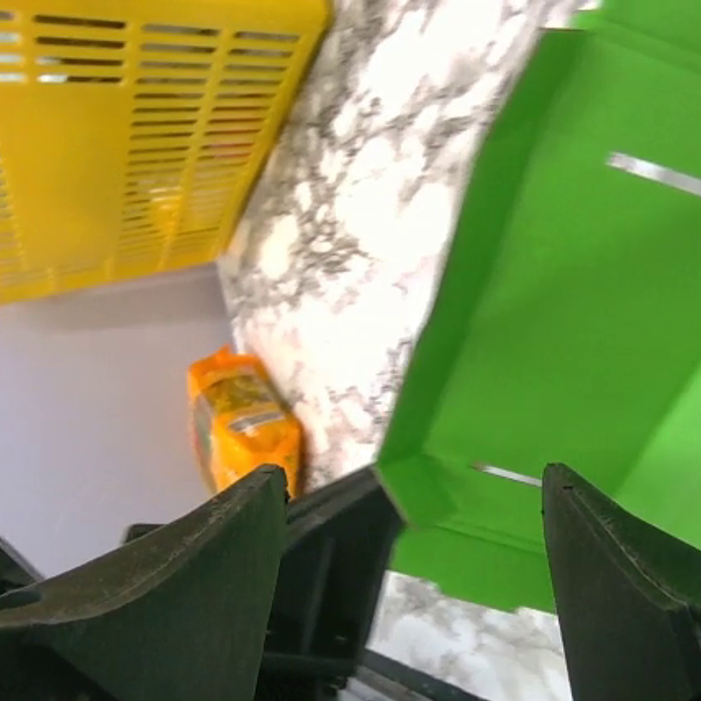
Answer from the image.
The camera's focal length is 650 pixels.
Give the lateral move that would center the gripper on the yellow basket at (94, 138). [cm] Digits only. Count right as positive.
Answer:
-21.1
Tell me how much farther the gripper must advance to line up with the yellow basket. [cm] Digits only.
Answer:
30.8
